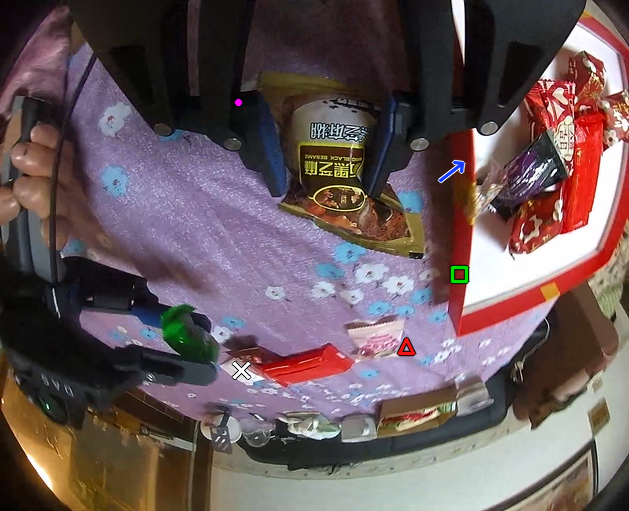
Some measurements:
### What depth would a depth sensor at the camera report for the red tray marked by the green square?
about 15 centimeters

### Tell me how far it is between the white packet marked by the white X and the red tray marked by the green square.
about 27 centimeters

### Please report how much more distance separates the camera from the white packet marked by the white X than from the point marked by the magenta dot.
about 21 centimeters

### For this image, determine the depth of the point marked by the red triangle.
about 26 centimeters

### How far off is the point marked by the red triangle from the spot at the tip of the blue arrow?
about 22 centimeters

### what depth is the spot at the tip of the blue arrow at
about 10 centimeters

